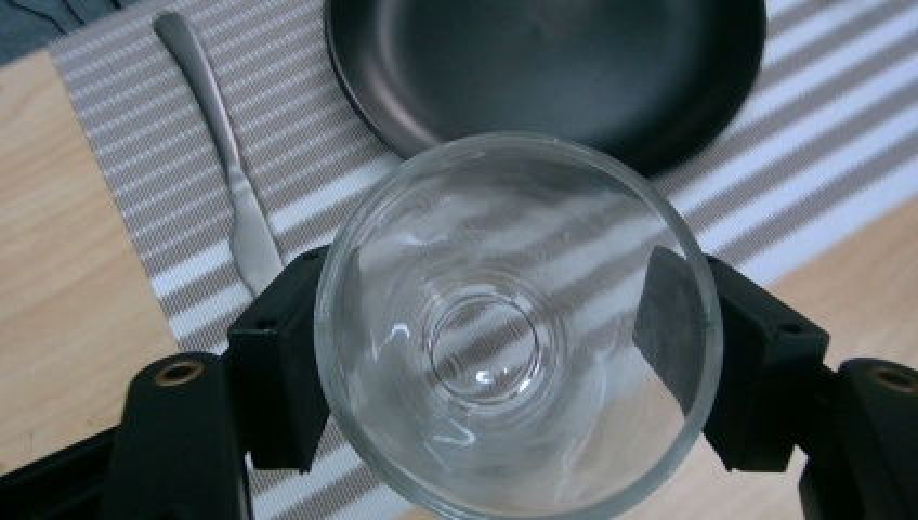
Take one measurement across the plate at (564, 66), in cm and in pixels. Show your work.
True size: about 18.6 cm
Edge pixels: (343, 88), (750, 88)
Size in pixels = 750 - 343 = 407 px
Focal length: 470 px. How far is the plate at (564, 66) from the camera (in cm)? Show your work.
Depth = focal length * true size / size in pixels = 470 * 18.6 / 407 = 21.5 cm
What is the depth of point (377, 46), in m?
0.232
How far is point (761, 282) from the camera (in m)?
0.217
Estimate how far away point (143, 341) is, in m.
0.216
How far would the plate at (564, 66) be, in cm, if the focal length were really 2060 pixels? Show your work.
Depth = focal length * true size / size in pixels = 2060 * 18.6 / 407 = 94.1 cm
